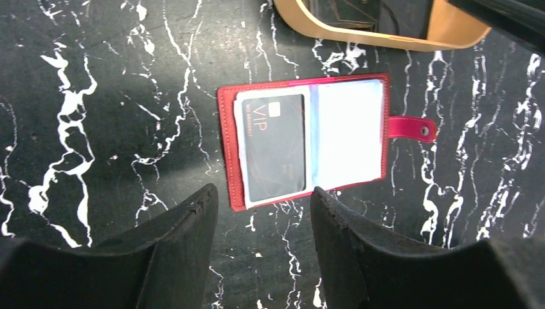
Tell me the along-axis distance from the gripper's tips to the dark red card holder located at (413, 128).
approx. 4.0 inches
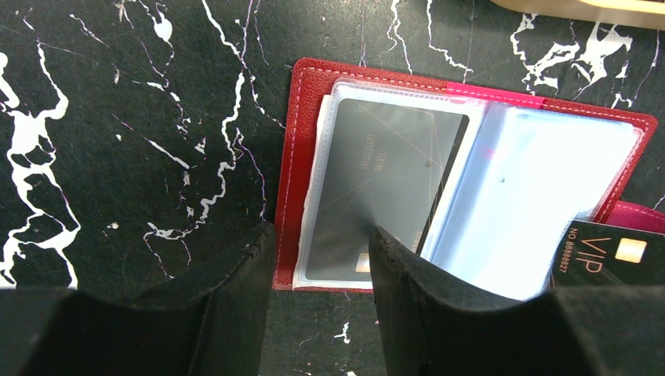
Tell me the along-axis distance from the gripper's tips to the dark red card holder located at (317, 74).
approx. 1.2 inches
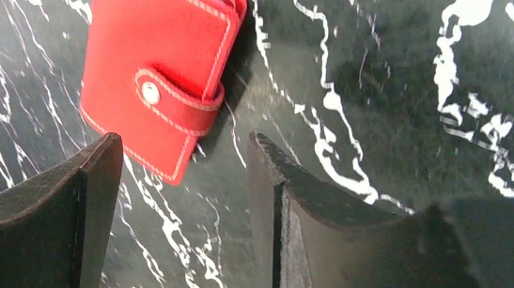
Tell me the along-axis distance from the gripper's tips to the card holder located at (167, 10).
approx. 1.9 inches
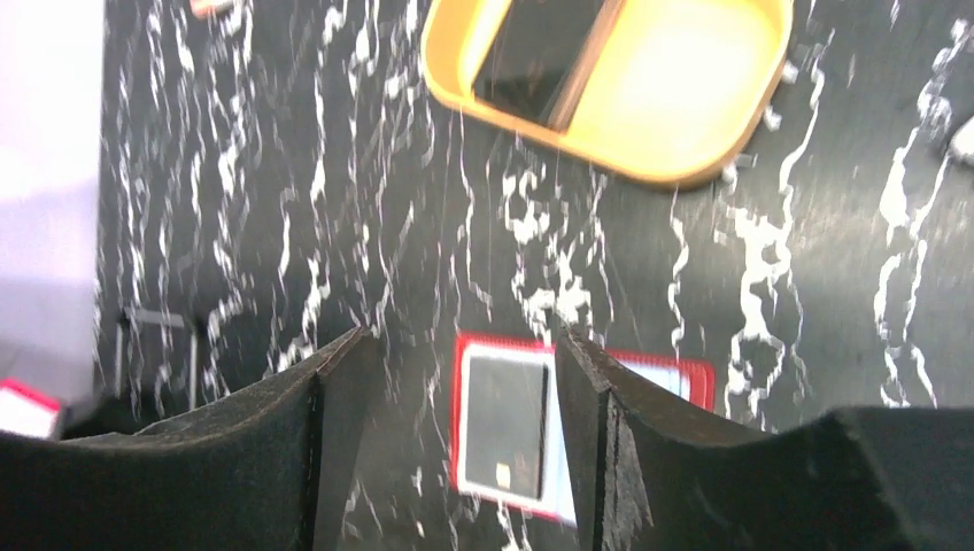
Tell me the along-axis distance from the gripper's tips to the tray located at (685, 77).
approx. 6.5 inches
